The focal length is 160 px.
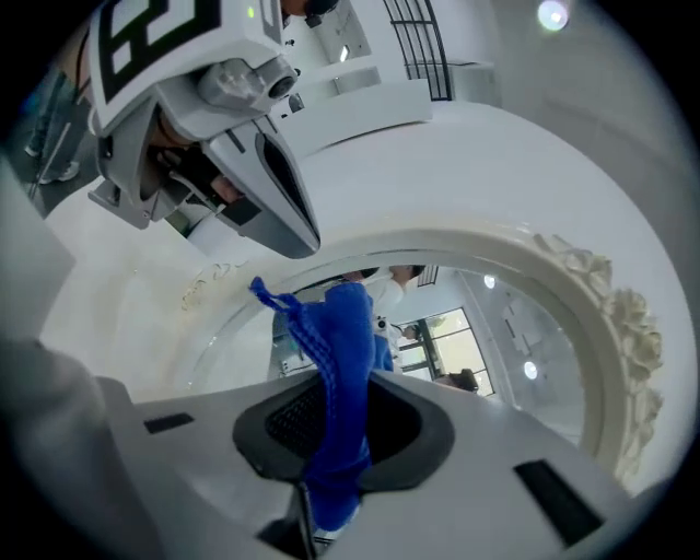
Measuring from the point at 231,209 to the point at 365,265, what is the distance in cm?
18.1

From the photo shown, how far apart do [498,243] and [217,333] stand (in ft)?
1.36

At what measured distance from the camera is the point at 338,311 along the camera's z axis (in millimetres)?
92

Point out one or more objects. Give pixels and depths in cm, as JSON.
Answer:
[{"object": "cloth", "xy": [339, 361], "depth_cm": 8.1}]

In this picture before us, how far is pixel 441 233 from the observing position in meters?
0.17

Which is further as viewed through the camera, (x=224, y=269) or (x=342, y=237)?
(x=224, y=269)

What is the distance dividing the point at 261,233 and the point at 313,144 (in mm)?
1027

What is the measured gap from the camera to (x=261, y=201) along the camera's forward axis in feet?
0.23

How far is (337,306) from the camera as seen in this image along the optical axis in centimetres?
9.3

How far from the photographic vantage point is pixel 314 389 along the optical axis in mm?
79

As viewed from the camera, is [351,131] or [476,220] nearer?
[476,220]

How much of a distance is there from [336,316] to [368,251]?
0.14 metres

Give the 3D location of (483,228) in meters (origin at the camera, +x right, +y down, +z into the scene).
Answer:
(0.144, -0.060, 0.145)

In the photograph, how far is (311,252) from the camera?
0.12m

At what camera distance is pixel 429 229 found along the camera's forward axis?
168mm

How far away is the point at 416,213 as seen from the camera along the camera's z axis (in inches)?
7.19

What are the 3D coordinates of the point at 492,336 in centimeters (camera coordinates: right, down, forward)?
(504.2, 185.5, 462.8)

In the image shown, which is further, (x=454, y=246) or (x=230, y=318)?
(x=230, y=318)
